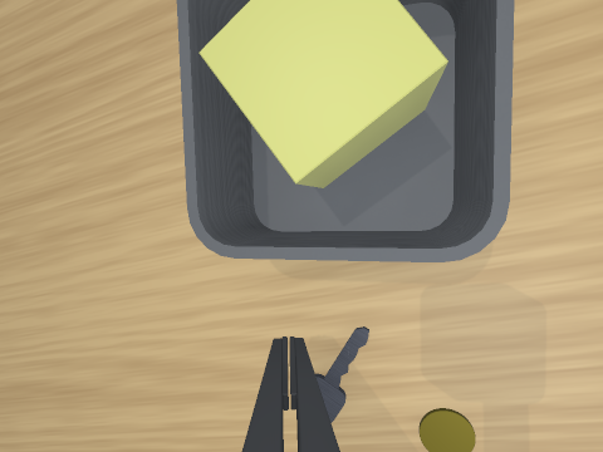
Q1. In this picture, how far from the camera is point [24, 275] in mm? Use a full sentence.
A1. Relative to the camera, point [24, 275] sits at a depth of 199 millimetres.

Q2. How far are the cube at [325, 78] and the coin at [446, 431] from each other in mm? Use a full sentence.
A2. The distance from the cube at [325, 78] to the coin at [446, 431] is 151 millimetres.

Q3. What's the length of the vector from the bin at [381, 186] to the key at [338, 371] in mm? Use a full sentence.
A3. The vector from the bin at [381, 186] to the key at [338, 371] has a length of 86 millimetres.

Q4. Please tell me the depth of point [421, 134] as seen from the camera. In mm, please. Use a full sentence.
A4. From where the picture was taken, point [421, 134] is about 140 millimetres away.

Q5. I'd like the distance from the camera to the cube at [325, 78]. In mm, please. Use a full sentence.
A5. From the lens, the cube at [325, 78] is about 97 millimetres away.

Q6. How far from the camera would you say the coin at [446, 431] is in mm? Use a full sentence.
A6. The camera sees the coin at [446, 431] at a depth of 149 millimetres.

Q7. How far away does the key at [338, 371] sit from the point where this was shot in mm? Use a full sentence.
A7. The estimated depth of the key at [338, 371] from the camera is 157 millimetres.

Q8. Quick one: depth of the bin at [381, 186] in mm? Use a full sentence.
A8. The distance from the camera to the bin at [381, 186] is 146 millimetres.

